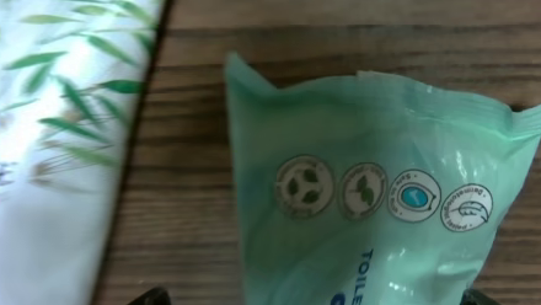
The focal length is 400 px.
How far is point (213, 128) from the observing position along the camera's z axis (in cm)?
12.8

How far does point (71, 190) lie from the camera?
116 millimetres

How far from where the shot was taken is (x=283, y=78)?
12.2 cm

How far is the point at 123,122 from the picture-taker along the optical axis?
4.73 inches

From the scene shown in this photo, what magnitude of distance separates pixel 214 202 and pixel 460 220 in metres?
0.08

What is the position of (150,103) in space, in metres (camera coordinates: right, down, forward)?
(-0.037, -0.015, 0.129)

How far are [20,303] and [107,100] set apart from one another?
0.201ft

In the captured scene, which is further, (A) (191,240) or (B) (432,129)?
(A) (191,240)

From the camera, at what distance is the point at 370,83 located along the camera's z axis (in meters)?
0.11

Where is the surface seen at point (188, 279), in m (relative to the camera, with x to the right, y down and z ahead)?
(-0.028, 0.044, 0.139)

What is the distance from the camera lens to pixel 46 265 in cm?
11.7

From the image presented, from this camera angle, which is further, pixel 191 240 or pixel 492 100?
pixel 191 240

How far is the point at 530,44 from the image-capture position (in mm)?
110

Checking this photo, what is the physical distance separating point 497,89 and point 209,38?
0.288ft

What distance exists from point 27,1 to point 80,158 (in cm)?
4.2

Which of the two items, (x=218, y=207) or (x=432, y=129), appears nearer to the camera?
(x=432, y=129)

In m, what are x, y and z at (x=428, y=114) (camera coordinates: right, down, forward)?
(0.044, -0.011, 0.108)

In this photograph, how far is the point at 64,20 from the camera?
0.358ft

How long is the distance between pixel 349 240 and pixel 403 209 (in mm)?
18

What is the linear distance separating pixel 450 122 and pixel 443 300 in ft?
0.17

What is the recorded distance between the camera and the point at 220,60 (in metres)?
0.12
